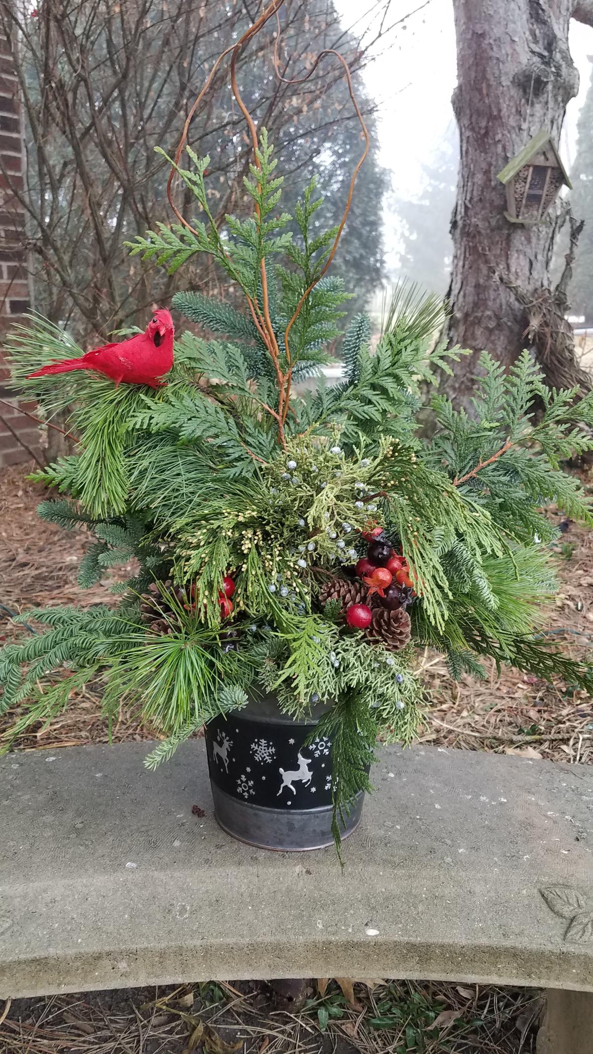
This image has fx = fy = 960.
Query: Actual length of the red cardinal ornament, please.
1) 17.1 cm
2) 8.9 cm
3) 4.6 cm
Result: 1) 17.1 cm
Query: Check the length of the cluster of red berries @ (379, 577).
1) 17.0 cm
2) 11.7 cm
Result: 2) 11.7 cm
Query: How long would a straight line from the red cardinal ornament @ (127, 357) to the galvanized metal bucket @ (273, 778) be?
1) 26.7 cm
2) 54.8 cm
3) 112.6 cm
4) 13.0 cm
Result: 2) 54.8 cm
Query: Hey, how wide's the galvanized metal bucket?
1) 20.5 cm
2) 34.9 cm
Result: 1) 20.5 cm
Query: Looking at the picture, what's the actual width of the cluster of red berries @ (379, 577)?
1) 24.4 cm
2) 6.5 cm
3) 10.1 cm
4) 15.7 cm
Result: 2) 6.5 cm
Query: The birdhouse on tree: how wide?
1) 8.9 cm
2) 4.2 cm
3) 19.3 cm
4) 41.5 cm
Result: 3) 19.3 cm
